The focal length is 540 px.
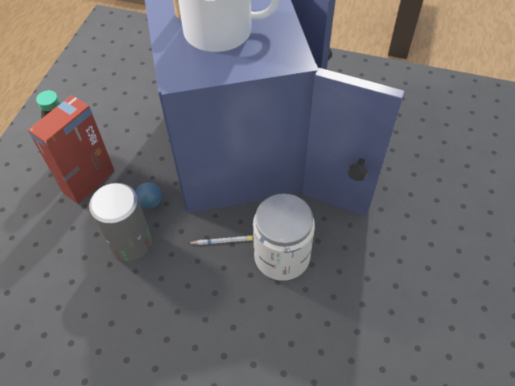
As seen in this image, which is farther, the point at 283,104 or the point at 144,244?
the point at 144,244

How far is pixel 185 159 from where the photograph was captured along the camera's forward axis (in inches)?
29.92

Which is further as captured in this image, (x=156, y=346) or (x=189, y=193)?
(x=189, y=193)

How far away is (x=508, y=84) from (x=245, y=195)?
565 millimetres

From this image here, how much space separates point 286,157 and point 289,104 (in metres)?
0.113

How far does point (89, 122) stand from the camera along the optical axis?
80.9 centimetres

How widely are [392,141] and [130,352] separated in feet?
1.836

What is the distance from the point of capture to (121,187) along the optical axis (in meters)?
0.756

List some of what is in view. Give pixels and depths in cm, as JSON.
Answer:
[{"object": "ball", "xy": [149, 195], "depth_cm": 84.9}, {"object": "box", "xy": [72, 148], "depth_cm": 80.6}]

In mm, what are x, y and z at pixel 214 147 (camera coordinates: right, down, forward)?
(-60, -63, 751)

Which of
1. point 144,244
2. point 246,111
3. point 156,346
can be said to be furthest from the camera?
point 144,244

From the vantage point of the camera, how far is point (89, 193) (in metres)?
0.897

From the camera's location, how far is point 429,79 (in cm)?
103.8

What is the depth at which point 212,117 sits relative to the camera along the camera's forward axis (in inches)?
27.58

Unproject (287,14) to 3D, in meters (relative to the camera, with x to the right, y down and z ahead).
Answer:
(0.041, -0.243, 0.731)

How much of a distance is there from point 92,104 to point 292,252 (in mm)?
518

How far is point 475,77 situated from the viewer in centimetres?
103.9

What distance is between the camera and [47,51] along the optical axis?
7.601 feet
